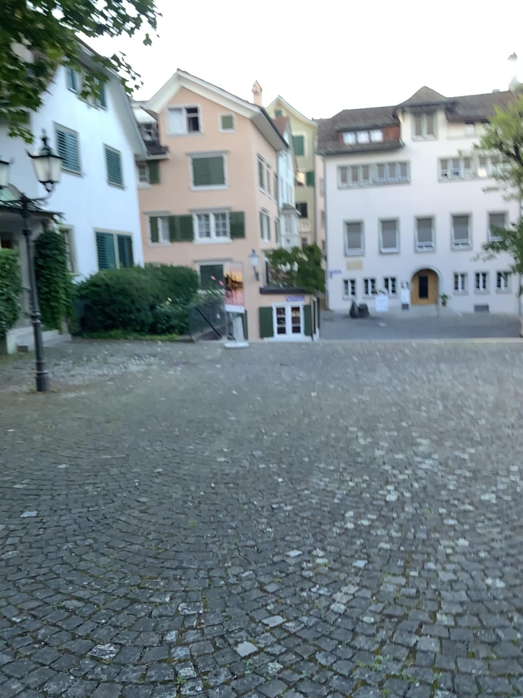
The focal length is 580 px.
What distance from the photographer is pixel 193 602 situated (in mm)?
2621

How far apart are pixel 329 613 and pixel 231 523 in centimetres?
116

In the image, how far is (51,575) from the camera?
2924mm

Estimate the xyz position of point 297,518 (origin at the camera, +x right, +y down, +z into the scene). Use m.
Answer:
(0.23, 1.09, 3.59)

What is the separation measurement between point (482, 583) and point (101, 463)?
320cm

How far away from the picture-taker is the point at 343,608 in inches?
99.1

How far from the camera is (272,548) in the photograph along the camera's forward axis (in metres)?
3.18

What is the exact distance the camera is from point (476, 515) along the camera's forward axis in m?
3.58

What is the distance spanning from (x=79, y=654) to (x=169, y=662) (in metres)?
0.36

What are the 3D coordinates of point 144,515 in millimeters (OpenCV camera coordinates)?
(-740, 1110, 3723)

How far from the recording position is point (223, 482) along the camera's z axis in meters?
4.34

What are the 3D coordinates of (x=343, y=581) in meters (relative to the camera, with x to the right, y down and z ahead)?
(0.39, 1.13, 2.76)

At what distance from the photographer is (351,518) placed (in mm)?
3564

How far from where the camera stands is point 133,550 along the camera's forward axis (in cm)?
320

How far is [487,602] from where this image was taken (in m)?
2.56
